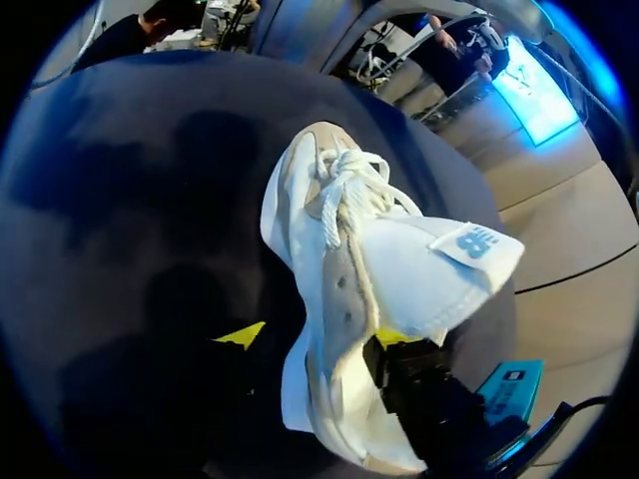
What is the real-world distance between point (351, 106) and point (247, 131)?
0.206m

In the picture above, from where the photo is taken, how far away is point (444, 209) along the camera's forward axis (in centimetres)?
33.6

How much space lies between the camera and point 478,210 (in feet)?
1.460

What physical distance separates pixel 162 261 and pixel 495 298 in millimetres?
630

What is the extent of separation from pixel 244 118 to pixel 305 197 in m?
0.170

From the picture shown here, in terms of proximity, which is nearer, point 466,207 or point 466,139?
point 466,207

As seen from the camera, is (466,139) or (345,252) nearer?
(345,252)

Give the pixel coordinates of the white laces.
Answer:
(348, 190)

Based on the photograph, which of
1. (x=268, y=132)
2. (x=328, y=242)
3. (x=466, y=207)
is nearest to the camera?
(x=328, y=242)

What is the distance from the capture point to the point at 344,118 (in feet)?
0.928

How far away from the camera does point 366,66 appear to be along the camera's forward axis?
153.7cm

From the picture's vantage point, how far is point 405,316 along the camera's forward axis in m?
0.062

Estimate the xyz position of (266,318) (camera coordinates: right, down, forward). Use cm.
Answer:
(-4.1, 6.0, 16.0)

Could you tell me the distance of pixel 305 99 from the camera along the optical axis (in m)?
0.259

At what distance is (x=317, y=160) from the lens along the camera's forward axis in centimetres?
12.2

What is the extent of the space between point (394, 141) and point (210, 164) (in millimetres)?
305

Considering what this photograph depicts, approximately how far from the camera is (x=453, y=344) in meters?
0.254

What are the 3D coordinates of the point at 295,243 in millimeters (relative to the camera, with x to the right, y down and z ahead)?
(-12, 0, 109)
